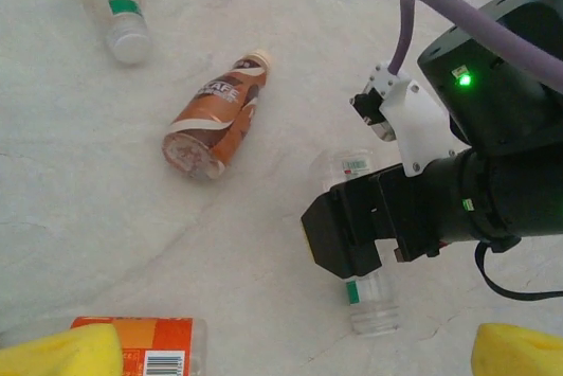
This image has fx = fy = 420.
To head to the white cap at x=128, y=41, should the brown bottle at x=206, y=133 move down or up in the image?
Up

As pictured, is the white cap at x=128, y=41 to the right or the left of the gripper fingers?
Left

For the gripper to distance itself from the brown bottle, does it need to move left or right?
Right

